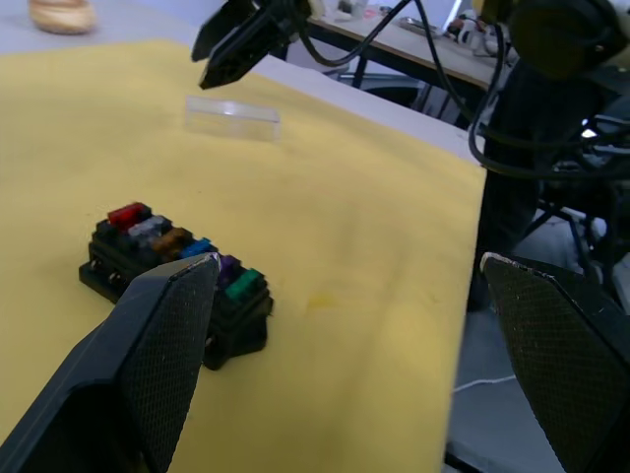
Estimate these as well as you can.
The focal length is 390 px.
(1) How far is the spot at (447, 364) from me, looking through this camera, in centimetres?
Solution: Approximately 22.2 cm
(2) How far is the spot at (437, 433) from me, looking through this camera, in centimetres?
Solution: Approximately 18.7 cm
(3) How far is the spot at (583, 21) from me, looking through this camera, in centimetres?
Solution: Approximately 24.5 cm
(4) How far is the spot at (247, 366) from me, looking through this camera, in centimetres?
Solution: Approximately 19.1 cm
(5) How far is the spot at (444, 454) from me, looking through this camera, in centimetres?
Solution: Approximately 18.0 cm
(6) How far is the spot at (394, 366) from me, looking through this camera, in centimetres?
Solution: Approximately 21.2 cm
